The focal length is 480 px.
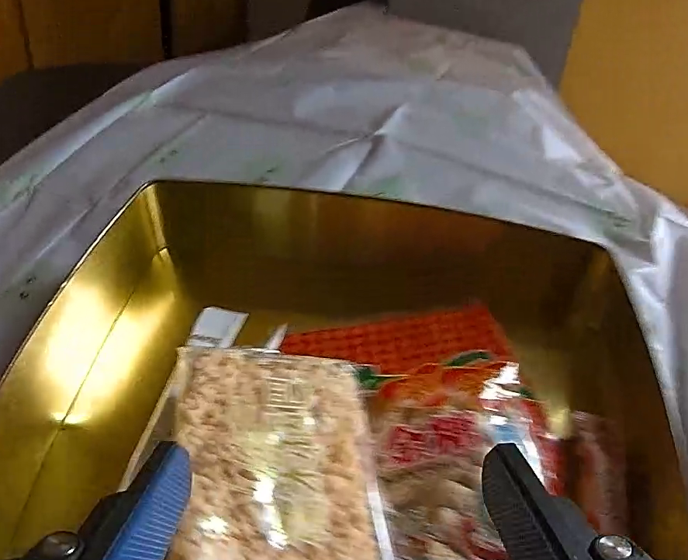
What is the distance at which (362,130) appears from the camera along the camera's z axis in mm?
403

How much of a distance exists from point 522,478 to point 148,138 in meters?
0.40

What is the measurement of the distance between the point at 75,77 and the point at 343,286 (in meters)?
0.55

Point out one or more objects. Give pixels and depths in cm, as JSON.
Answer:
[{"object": "gold-lined tin box", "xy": [91, 320], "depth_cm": 21.9}]

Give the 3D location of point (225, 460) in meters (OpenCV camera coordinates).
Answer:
(-0.042, 0.063, 0.155)

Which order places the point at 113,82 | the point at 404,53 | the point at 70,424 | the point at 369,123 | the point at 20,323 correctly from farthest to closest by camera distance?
1. the point at 404,53
2. the point at 113,82
3. the point at 369,123
4. the point at 20,323
5. the point at 70,424

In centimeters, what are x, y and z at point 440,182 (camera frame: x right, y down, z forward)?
(7.4, -7.5, 35.6)

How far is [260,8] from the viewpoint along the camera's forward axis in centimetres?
119.9

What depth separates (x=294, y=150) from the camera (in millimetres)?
377

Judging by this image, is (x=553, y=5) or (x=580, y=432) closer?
(x=580, y=432)

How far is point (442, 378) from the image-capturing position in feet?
0.70

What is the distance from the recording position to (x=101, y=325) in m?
0.23

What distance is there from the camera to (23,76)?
57.2 centimetres

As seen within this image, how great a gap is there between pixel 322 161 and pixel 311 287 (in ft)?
0.45

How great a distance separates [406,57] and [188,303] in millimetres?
480

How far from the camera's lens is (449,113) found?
1.468ft

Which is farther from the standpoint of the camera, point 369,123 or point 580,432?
point 369,123

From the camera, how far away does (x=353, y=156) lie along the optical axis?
14.63 inches
